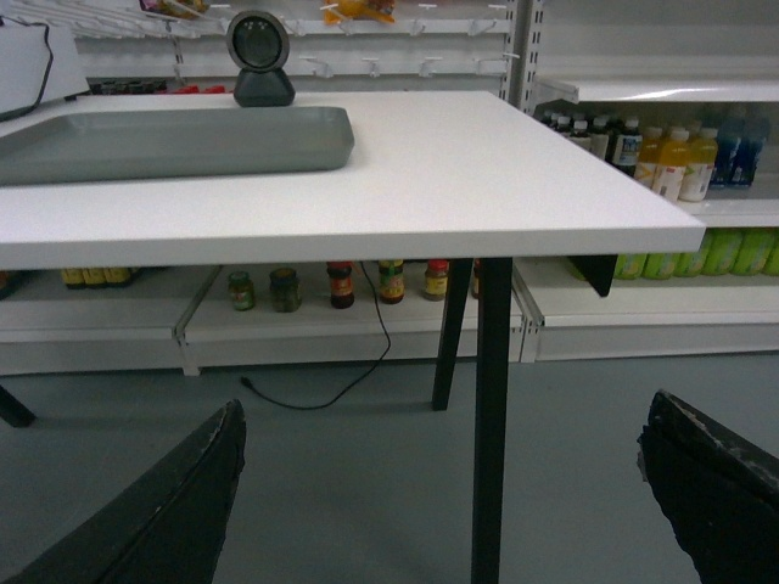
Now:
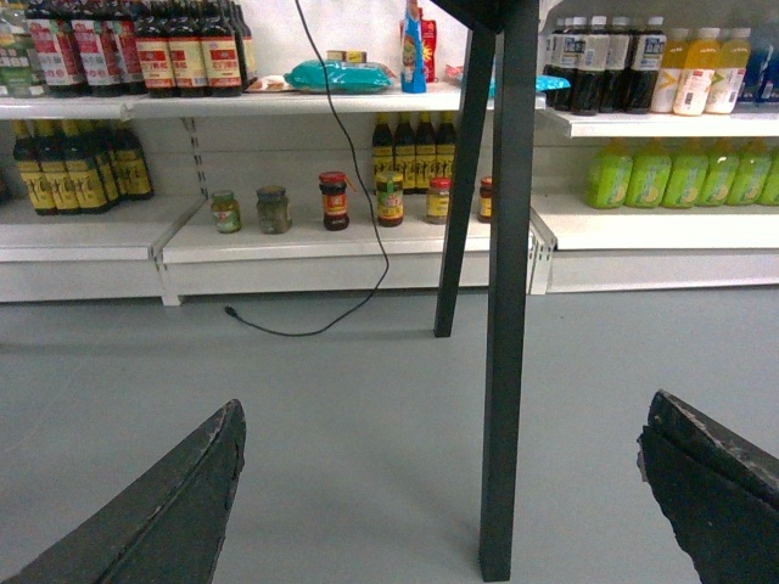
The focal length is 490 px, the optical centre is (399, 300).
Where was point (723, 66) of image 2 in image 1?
[694, 161]
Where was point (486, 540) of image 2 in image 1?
out of view
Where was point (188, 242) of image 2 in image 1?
[207, 321]
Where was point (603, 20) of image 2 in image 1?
[584, 124]
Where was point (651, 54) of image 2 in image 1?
[629, 152]
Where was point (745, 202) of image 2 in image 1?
[720, 272]
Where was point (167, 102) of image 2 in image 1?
hidden
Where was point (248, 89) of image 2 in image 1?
hidden
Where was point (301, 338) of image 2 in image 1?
[311, 412]
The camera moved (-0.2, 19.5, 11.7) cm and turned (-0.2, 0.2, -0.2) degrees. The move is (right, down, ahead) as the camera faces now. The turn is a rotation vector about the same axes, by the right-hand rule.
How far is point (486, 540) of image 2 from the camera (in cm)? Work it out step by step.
Match in image 1: out of view, so can't triangulate
Estimated depth ~ 63.0 cm
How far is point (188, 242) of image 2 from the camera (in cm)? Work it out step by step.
Match in image 1: (207, 321)
Lens distortion: small
Corrected for the turn = (207, 321) rotated by (0.2, -0.2, 0.2) degrees = (205, 319)
Disparity in y = 319 - 242 = 77 px
Pixels from centre = 319 - 300 = 19 px
Depth = (focal length * move down - pixels from centre * move ahead) / disparity = (490 * 19.5 - 19 * 11.7) / 77 = (9555 - 222.3) / 77 = 9332.7 / 77 = 121.2 cm
